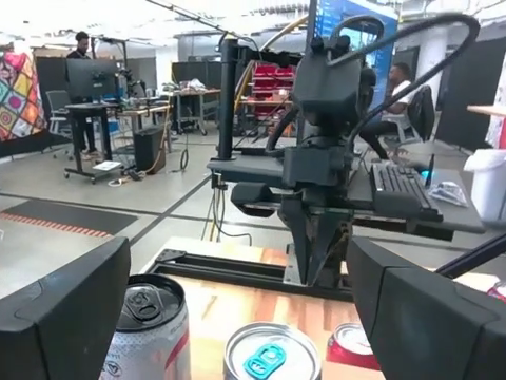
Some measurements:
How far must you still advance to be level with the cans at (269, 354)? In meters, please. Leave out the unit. 0.047
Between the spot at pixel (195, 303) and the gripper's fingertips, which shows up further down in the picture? the spot at pixel (195, 303)
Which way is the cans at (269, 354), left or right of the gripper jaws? right
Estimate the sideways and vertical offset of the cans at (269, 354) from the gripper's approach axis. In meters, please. right by 0.025 / down by 0.089
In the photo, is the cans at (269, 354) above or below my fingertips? below
